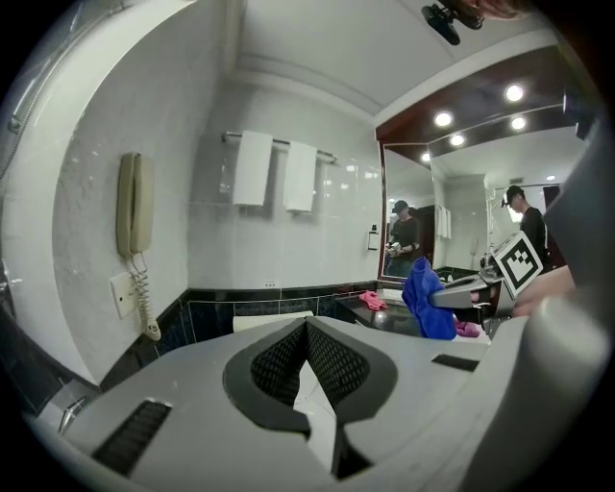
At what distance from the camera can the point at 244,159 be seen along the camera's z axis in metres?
0.549

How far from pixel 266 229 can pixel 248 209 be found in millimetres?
130

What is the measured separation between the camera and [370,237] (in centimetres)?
87.3

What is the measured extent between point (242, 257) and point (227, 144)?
0.565 metres

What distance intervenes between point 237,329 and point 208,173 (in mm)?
745

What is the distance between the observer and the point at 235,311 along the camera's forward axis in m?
0.654

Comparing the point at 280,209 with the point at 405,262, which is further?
the point at 405,262

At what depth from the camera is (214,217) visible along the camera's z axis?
1.961 feet

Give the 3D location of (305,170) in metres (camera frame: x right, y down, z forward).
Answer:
(0.002, -0.353, 0.650)

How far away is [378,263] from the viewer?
3.200 ft

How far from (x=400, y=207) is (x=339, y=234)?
0.533 metres

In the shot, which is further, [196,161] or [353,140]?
[353,140]

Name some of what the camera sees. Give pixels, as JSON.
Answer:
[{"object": "cream wall phone", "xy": [135, 207]}, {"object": "mirror", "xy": [408, 226]}]

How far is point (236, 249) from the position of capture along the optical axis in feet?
2.113

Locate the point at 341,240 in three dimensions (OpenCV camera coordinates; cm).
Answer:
(21.9, -2.1, 84.7)

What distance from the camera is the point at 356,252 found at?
2.928 ft

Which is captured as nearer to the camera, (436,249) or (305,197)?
(305,197)

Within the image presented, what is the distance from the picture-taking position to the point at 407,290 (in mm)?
212
